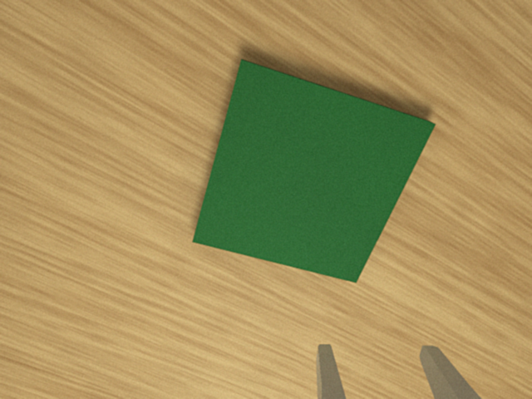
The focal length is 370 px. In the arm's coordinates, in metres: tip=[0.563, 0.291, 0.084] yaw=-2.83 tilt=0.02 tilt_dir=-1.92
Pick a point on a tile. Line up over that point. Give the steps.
Tile: at (306, 173)
Where the gripper would land: (318, 199)
Error right in the image ≈ -0.008 m
Error up in the image ≈ 0.016 m
Image right, in the arm's axes = (cos(yaw), sin(yaw)) = (cos(-2.83), sin(-2.83)) = (-0.952, -0.307)
Image up, in the arm's axes = (-sin(yaw), cos(yaw)) = (0.307, -0.952)
Move = error right × image right + error up × image up = -0.008 × (-0.952, -0.307) + 0.016 × (0.307, -0.952) = (0.013, -0.013) m
Target = tip + move = (0.563, 0.291) + (0.013, -0.013) = (0.576, 0.278) m
Distance to move = √(0.013² + (-0.013)²) = 0.018 m
Already lined up (within 0.02 m)? 0.018 < 0.02, so yes
